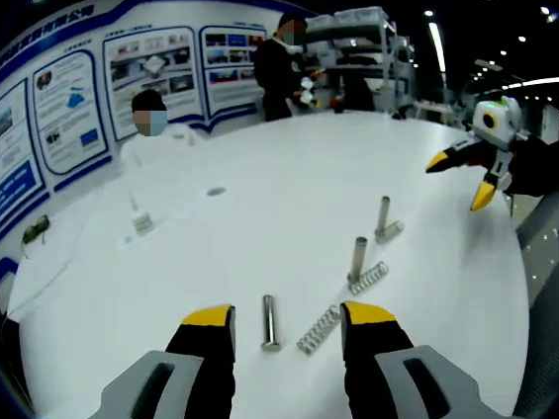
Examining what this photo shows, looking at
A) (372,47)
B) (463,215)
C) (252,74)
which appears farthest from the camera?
(372,47)

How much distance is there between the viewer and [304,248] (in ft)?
0.873

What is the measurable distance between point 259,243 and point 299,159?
1.113 ft

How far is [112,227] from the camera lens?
35.2cm

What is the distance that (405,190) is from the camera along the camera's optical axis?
0.367 m

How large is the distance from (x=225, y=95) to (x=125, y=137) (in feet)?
3.825

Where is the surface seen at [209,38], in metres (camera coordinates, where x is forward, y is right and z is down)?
(1.586, -0.761, -1.822)

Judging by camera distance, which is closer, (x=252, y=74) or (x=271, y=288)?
(x=271, y=288)

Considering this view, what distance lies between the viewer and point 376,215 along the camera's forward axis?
30.7cm

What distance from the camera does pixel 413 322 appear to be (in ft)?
0.503

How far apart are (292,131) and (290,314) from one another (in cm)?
83.4

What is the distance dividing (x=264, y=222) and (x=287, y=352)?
7.94 inches

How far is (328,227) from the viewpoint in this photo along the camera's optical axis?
0.297 m

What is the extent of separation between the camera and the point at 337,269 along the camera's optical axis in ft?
0.756

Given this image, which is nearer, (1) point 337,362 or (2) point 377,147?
(1) point 337,362

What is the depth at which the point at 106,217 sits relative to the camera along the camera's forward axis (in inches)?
15.42

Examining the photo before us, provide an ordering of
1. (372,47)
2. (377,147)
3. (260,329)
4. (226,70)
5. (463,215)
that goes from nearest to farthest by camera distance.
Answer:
(260,329) < (463,215) < (377,147) < (226,70) < (372,47)

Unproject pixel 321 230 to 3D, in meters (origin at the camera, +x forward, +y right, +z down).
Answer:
(0.294, 0.059, 0.030)

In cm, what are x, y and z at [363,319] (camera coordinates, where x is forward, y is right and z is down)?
(8.2, 3.9, 5.1)

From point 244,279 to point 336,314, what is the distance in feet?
0.365

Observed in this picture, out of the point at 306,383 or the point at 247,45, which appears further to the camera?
the point at 247,45

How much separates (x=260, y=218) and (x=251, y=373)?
23.1 centimetres

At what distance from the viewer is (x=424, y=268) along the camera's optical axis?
0.674ft
